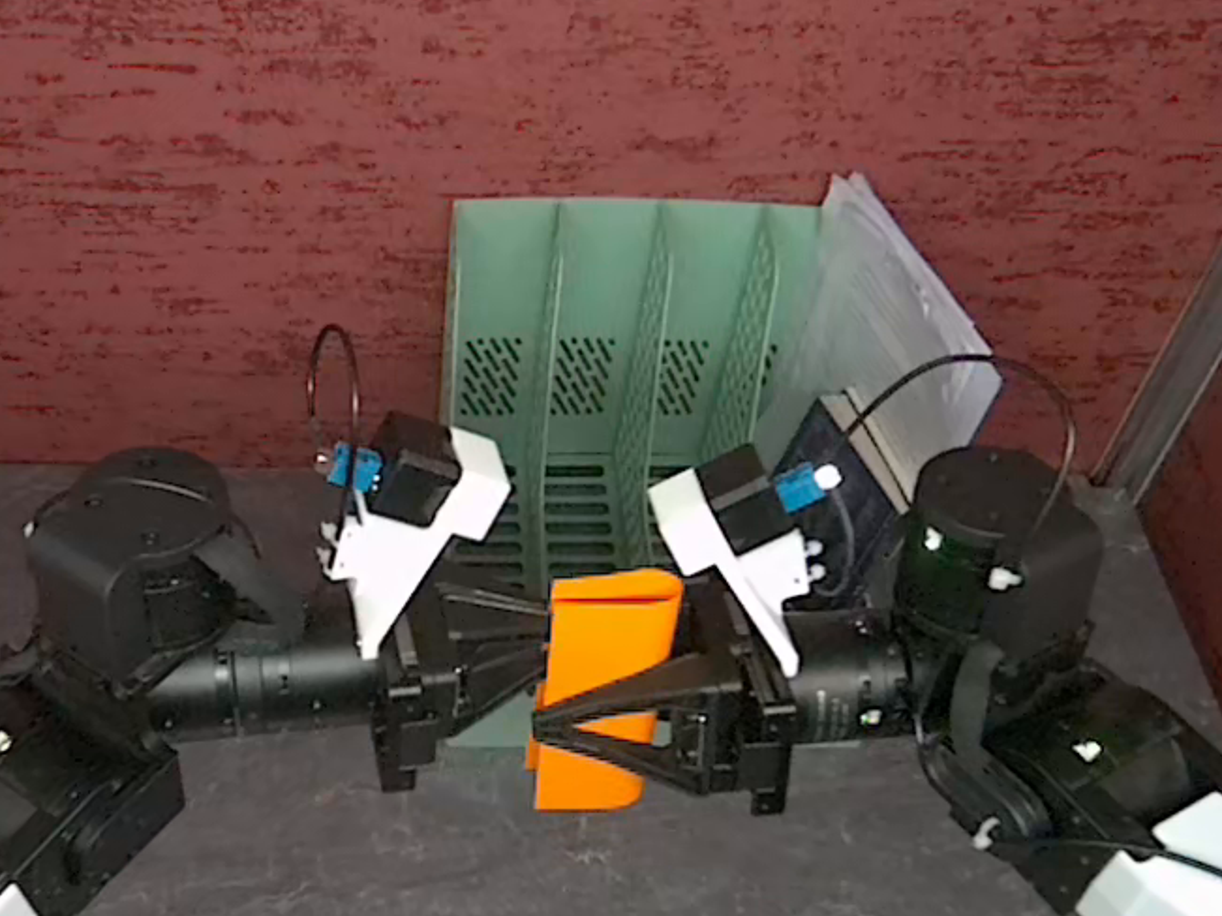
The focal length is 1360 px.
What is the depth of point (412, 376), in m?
1.179
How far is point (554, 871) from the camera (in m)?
0.984
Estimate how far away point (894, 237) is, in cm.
97.8
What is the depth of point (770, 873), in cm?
98.6
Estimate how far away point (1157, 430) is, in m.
1.198
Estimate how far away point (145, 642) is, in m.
0.493
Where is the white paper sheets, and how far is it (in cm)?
(890, 338), 98.5 cm
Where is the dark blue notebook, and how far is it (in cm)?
(817, 445), 104.1 cm
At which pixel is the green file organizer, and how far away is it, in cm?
(620, 344), 114.8 cm
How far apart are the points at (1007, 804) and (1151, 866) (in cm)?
5.2
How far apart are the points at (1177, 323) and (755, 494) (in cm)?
82.4
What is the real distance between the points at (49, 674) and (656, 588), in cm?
24.4
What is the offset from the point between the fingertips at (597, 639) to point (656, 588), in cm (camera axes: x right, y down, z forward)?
2.1, -2.1, -2.0
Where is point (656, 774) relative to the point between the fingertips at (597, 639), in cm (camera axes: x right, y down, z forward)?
2.5, 5.8, 0.3
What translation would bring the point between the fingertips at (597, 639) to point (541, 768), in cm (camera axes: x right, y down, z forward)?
-2.2, 5.8, 2.3
